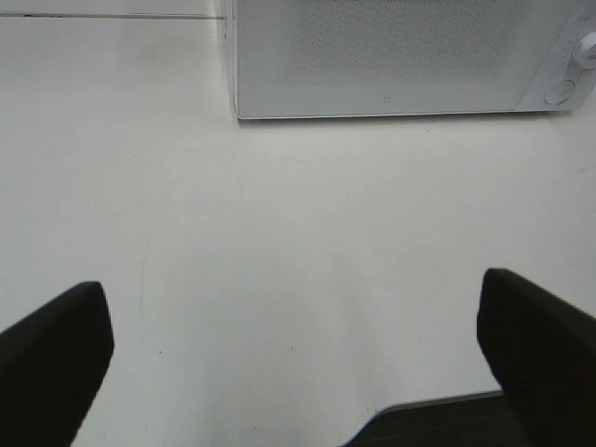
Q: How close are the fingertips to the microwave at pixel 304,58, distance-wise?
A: The gap is 391 mm.
